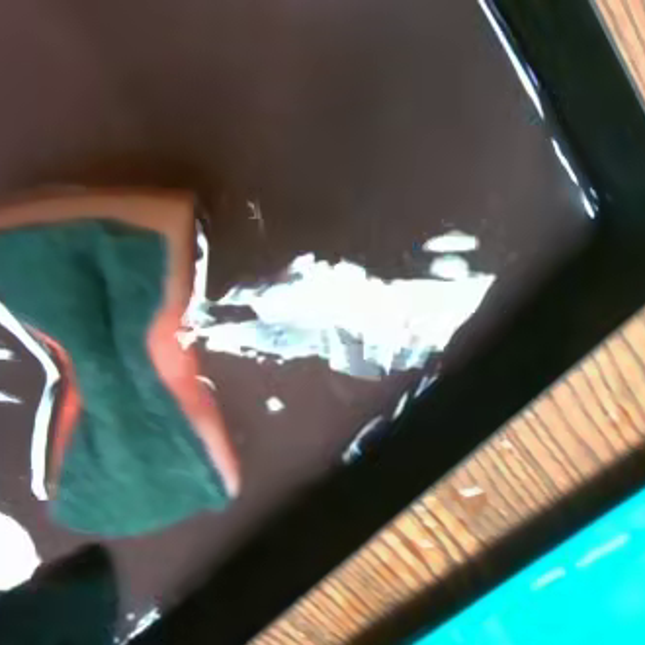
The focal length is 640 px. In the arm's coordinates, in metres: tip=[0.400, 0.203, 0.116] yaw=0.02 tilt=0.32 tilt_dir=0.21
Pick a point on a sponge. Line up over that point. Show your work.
Sponge: pixel (75, 272)
Going straight down, the gripper lands at: (295, 322)
Offset right in the image: about -0.053 m
Offset up in the image: about 0.028 m
Image right, in the arm's axes = (cos(yaw), sin(yaw)) = (cos(0.02), sin(0.02)) = (1.000, 0.020)
Image up, in the arm's axes = (-sin(yaw), cos(yaw)) = (-0.020, 1.000)
Move = offset right * image right + offset up * image up = -0.053 * (1.000, 0.020) + 0.028 * (-0.020, 1.000) = (-0.054, 0.027) m
Goal = tip + move = (0.400, 0.203) + (-0.054, 0.027) = (0.346, 0.230) m
Length of the move = sqrt((-0.054)^2 + 0.027^2) = 0.060 m
Already lined up (within 0.02 m)? 0.060 >= 0.02, so no
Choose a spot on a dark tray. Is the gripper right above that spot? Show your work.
Dark tray: pixel (597, 292)
Going straight down, the gripper lands at: (295, 322)
Offset right in the image: about 0.094 m
Offset up in the image: about 0.008 m
Image right, in the arm's axes = (cos(yaw), sin(yaw)) = (cos(0.02), sin(0.02)) = (1.000, 0.020)
Image up, in the arm's axes = (-sin(yaw), cos(yaw)) = (-0.020, 1.000)
Move = offset right * image right + offset up * image up = 0.094 * (1.000, 0.020) + 0.008 * (-0.020, 1.000) = (0.094, 0.010) m
Goal = tip + move = (0.400, 0.203) + (0.094, 0.010) = (0.494, 0.213) m
Length of the move = sqrt(0.094^2 + 0.010^2) = 0.095 m
Lined up (within 0.02 m)? 0.095 >= 0.02, so no
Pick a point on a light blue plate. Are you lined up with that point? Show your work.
Light blue plate: pixel (589, 628)
Going straight down, the gripper lands at: (295, 322)
Offset right in the image: about 0.130 m
Offset up in the image: about -0.170 m
Image right, in the arm's axes = (cos(yaw), sin(yaw)) = (cos(0.02), sin(0.02)) = (1.000, 0.020)
Image up, in the arm's axes = (-sin(yaw), cos(yaw)) = (-0.020, 1.000)
Move = offset right * image right + offset up * image up = 0.130 * (1.000, 0.020) + (-0.170) * (-0.020, 1.000) = (0.133, -0.167) m
Goal = tip + move = (0.400, 0.203) + (0.133, -0.167) = (0.533, 0.036) m
Length of the move = sqrt(0.133^2 + (-0.167)^2) = 0.213 m
Lined up (within 0.02 m)? 0.213 >= 0.02, so no
